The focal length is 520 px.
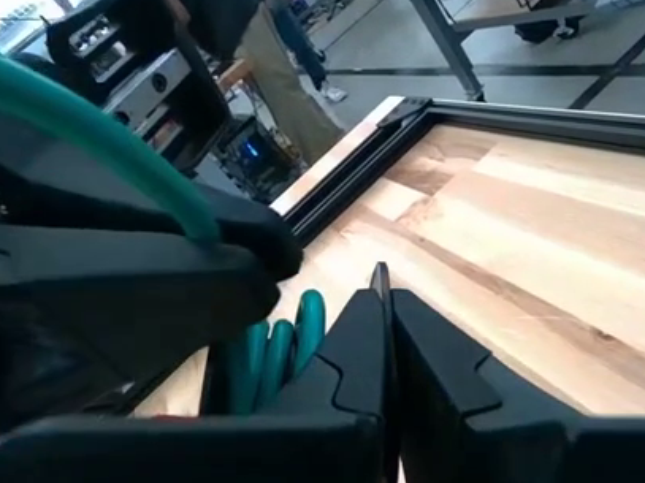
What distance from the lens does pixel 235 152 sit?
2.971m

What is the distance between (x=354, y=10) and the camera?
4865 millimetres

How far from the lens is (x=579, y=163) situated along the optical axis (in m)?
0.414

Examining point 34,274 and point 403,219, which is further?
point 403,219

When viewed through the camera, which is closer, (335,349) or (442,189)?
(335,349)

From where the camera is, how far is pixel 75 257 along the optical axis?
0.258 feet

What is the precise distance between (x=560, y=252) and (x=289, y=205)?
421mm

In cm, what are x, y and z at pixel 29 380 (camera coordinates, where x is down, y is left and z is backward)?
(2.7, 5.8, -10.2)

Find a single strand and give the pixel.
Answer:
(37, 103)

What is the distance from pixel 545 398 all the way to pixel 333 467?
0.039 metres

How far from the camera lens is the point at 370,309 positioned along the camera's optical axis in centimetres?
9.2

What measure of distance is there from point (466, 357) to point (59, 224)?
0.265ft

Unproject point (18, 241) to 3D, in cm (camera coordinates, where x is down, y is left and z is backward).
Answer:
(0.0, 4.9, -8.3)

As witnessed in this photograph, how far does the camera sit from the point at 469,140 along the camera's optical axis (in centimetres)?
55.2

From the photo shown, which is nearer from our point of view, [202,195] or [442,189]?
[202,195]

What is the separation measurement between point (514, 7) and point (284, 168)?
5.533 feet

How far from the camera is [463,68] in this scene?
6.711 ft

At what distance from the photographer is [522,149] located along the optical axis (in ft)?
1.572
